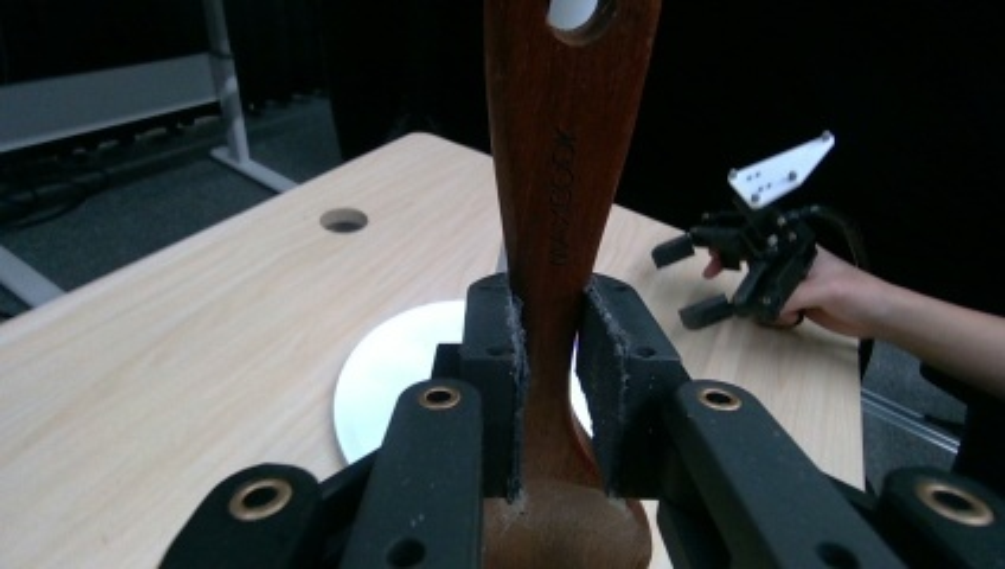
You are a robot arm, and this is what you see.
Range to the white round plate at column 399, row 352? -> around 39.9 centimetres
